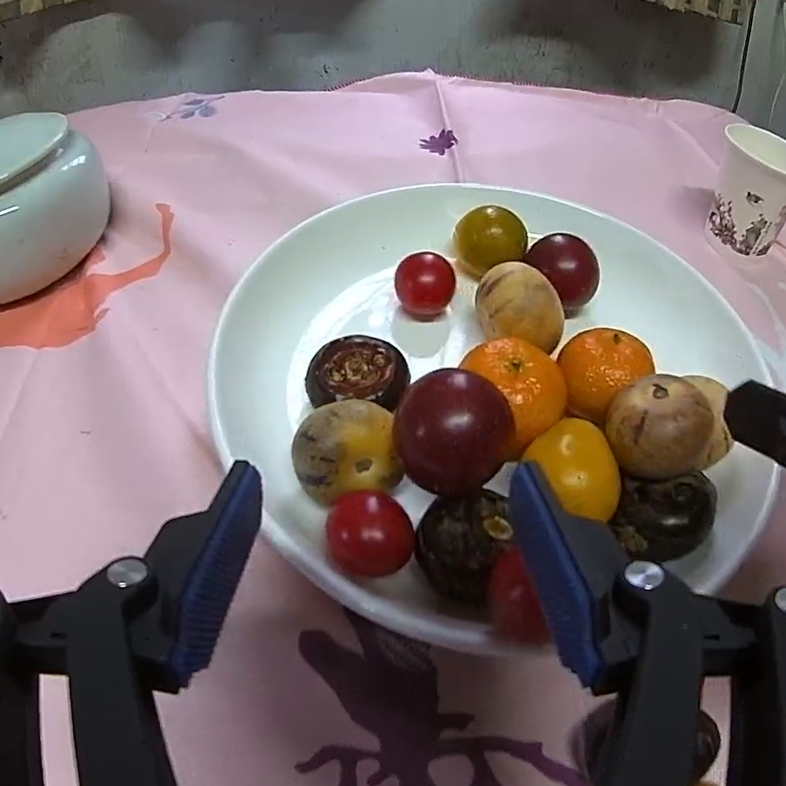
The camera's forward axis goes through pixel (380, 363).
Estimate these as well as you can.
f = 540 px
Tell me the x, y and z of the paper cup as seen from the camera, in millimetres, with x right, y forward, z up.
[240, 260, 101]

Report the vector from the camera to the white jar as three numbers in millimetres, with axes x right, y forward, z up.
[-203, 238, 67]

